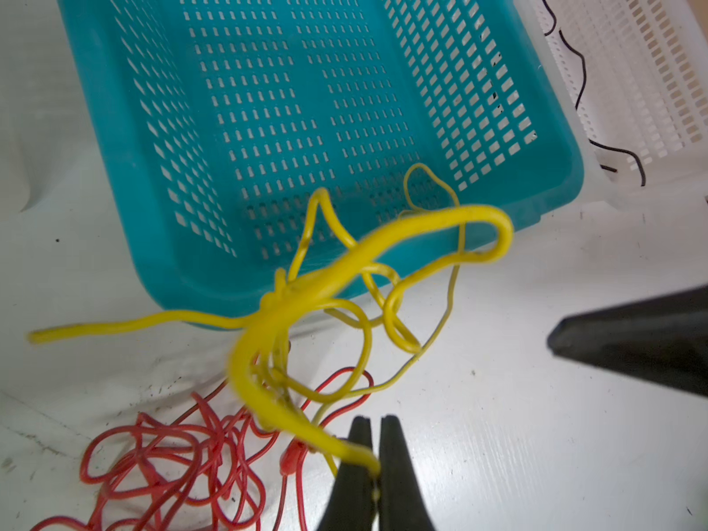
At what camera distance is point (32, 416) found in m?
0.180

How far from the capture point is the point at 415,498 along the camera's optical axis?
62 millimetres

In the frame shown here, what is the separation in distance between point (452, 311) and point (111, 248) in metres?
0.257

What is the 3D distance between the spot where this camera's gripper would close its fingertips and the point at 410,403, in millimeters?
153

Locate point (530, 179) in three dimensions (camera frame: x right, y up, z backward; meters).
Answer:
(0.133, 0.060, -0.212)

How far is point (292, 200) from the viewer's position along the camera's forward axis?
24.2 cm

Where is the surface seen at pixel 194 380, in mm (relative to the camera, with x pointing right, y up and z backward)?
(-102, -70, -201)

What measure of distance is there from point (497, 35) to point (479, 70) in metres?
0.024

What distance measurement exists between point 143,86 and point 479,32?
0.230 metres

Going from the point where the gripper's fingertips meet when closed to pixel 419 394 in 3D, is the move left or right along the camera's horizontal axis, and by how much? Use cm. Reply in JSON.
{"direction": "right", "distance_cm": 4.7}

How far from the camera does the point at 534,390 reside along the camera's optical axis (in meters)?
0.264

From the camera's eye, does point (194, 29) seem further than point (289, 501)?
Yes

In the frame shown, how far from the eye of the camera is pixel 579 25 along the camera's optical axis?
36.8 cm

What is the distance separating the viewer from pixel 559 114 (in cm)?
19.7

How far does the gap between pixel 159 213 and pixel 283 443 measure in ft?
0.523

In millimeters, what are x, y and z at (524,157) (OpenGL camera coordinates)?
(131, 77, -216)

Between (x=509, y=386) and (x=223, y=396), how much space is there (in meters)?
0.235

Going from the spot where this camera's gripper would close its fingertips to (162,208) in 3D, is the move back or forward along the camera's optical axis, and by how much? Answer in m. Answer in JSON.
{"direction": "forward", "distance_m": 0.030}

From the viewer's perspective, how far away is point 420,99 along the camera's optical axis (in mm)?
286

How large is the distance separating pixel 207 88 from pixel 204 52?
3.2 cm

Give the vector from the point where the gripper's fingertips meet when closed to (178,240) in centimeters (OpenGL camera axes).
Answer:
(-7.7, 6.0, -3.2)

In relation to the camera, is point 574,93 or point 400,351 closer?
point 400,351

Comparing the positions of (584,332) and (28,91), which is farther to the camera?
(28,91)

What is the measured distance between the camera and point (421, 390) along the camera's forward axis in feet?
0.779

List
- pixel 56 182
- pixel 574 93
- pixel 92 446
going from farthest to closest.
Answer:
pixel 574 93 > pixel 56 182 > pixel 92 446

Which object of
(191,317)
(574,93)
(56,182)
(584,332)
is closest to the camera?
(584,332)

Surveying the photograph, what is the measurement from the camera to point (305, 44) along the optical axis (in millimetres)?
279
